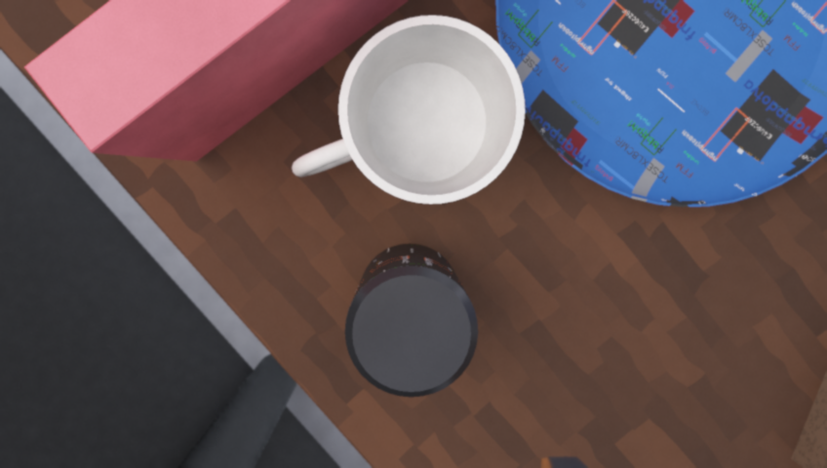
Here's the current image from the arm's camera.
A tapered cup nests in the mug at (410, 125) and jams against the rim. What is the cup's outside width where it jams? Around 4in
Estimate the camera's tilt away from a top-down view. Around 5°
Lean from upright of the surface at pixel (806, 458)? Around 0°
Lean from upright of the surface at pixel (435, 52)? Around 7°
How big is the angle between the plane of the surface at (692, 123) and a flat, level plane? Around 0°
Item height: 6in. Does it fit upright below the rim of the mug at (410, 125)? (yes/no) No
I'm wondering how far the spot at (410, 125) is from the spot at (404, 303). Around 6in
